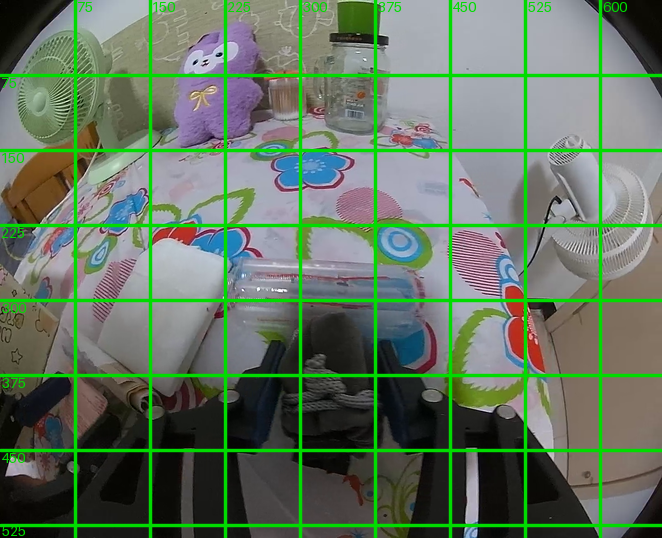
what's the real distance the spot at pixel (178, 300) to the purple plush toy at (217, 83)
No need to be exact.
317 millimetres
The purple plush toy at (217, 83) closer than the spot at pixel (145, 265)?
no
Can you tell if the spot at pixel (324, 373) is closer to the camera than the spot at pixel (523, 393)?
yes
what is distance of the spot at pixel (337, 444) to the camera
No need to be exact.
80 millimetres
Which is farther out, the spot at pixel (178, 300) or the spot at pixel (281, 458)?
the spot at pixel (178, 300)
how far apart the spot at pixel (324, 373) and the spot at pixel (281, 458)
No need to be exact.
61 millimetres
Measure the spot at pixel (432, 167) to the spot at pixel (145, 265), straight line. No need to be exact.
288 millimetres
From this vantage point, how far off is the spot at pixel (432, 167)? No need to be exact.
249 millimetres
